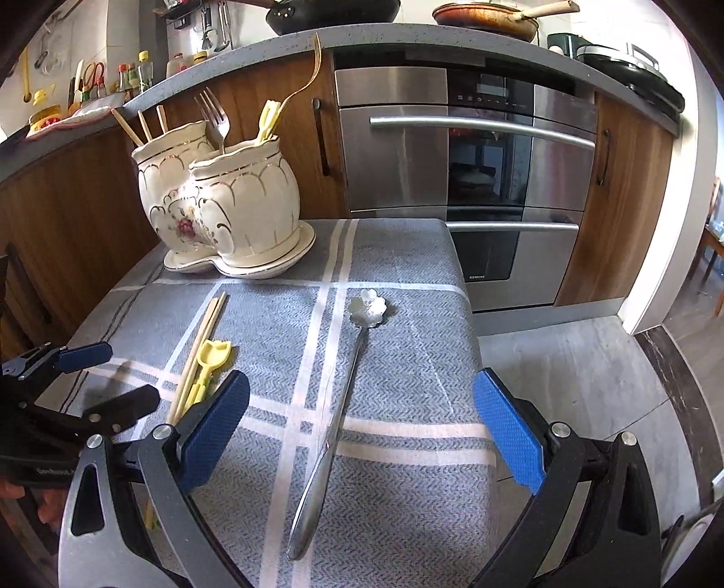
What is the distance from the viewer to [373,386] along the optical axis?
0.491ft

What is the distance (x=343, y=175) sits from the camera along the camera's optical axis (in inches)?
19.59

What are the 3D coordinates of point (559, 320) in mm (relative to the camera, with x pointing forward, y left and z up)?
(759, -673, -79)

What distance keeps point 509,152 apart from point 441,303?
18.14 inches

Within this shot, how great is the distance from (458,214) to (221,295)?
0.495 meters

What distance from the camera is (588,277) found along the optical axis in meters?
0.641

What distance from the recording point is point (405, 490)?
0.336 feet

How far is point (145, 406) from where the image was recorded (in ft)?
0.382

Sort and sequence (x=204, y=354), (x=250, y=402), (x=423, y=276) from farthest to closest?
(x=423, y=276) > (x=204, y=354) > (x=250, y=402)

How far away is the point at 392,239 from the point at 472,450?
0.207 metres

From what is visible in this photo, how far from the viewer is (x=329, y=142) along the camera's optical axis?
0.453 metres

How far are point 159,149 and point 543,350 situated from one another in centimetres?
97.8

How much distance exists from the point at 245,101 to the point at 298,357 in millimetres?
484

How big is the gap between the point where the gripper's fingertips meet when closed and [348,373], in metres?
0.031

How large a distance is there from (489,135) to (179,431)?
596mm

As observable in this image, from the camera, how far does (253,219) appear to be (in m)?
0.193

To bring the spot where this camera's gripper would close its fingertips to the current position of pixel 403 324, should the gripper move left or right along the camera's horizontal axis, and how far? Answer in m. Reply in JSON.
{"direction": "right", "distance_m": 0.029}

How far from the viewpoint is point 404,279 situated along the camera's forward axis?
0.222 metres

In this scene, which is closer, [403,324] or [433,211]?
[403,324]

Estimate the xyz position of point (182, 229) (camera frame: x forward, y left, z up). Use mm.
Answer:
(215, 163, 61)

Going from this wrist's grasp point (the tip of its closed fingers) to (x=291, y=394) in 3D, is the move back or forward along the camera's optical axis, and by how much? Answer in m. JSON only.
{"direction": "forward", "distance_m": 0.021}

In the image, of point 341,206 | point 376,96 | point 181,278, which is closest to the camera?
point 181,278

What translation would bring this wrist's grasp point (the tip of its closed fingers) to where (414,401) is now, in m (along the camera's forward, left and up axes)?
(0.010, -0.028, -0.020)

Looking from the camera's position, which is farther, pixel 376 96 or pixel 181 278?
pixel 376 96

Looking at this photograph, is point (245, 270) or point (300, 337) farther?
point (245, 270)

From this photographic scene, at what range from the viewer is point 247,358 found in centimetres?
17.4

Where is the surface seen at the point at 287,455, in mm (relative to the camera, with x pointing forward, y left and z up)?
(121, 36, -80)
